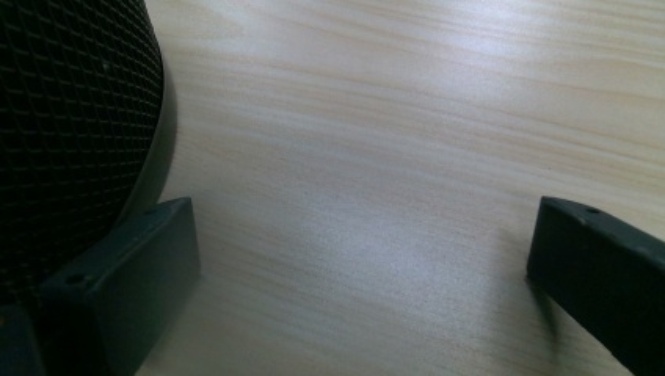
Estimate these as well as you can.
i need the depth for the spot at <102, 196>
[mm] Around 78 mm.
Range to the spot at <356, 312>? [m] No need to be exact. Around 0.10 m.
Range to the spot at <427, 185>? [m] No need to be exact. Around 0.11 m.
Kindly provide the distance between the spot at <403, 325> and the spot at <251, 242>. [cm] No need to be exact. Around 5 cm.
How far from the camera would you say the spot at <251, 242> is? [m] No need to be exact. Around 0.10 m.
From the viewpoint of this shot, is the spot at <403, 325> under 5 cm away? Nope.
